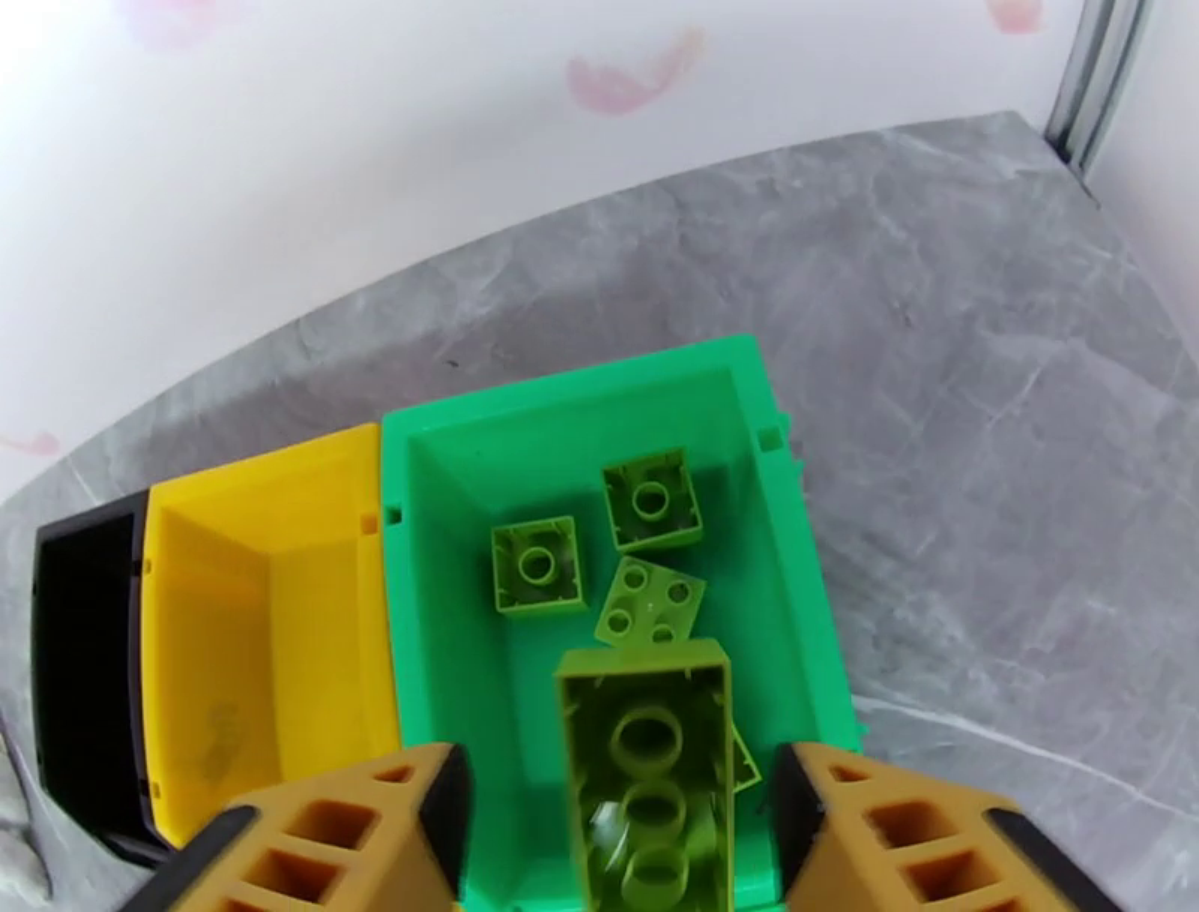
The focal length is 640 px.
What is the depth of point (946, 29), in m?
0.238
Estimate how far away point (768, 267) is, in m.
0.282
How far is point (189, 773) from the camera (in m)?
0.174
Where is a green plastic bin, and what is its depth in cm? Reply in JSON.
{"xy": [522, 450], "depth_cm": 20.8}
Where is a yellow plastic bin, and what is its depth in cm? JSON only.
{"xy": [269, 689], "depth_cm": 24.1}
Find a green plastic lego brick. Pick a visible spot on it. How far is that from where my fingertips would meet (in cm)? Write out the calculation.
Where the fingertips would meet: pixel (629, 775), depth ~ 9.0 cm
Green plastic lego brick: pixel (651, 492), depth ~ 22.8 cm
Forward = object depth - fingertip depth = 22.8 - 9.0 = 13.8 cm
Right of the fingertips ~ 1.1 cm
Down from the fingertips ~ -3.8 cm
Distance = sqrt(forward**2 + right**2 + down**2) = sqrt(13.8**2 + 1.1**2 + (-3.8)**2) = 14.4 cm
